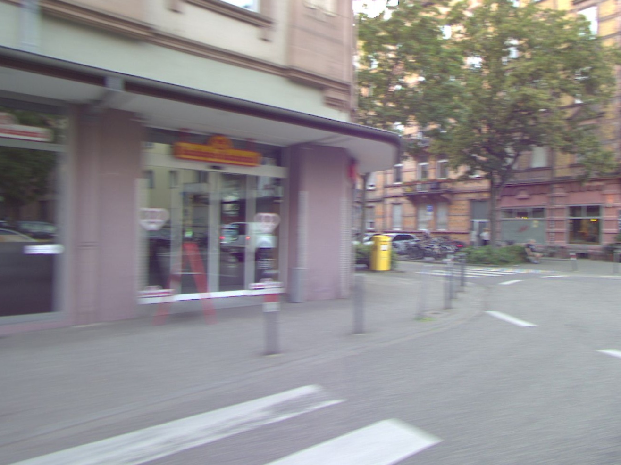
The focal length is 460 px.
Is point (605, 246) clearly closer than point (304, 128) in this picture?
No

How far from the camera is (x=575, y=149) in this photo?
867 inches

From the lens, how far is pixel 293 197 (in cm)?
901

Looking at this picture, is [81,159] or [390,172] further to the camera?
[390,172]

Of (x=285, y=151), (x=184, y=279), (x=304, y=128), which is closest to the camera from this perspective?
(x=304, y=128)

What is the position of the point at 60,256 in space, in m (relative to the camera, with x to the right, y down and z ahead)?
(-3.34, 0.30, 6.59)

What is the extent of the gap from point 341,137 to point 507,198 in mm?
23991

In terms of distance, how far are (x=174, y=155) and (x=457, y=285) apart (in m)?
7.51

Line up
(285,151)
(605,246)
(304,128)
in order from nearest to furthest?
(304,128), (285,151), (605,246)

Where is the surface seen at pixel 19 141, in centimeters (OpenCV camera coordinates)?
(-369, -112, 630)

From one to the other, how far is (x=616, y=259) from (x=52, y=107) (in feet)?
79.3

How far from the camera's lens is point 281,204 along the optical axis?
9.31 metres

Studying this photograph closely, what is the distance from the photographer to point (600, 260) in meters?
21.7

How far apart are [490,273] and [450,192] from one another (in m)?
18.2

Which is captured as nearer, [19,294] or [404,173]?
[19,294]

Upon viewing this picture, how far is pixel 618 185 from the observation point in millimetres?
23923

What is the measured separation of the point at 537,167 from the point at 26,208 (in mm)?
26317

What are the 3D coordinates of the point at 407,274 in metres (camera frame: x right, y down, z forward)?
(2.98, 1.26, 14.11)

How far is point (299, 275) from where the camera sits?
8795mm

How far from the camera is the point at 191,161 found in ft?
27.3

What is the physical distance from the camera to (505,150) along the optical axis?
78.3 feet

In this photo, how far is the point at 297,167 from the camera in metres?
8.91

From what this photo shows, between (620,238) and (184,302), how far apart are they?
77.0 ft
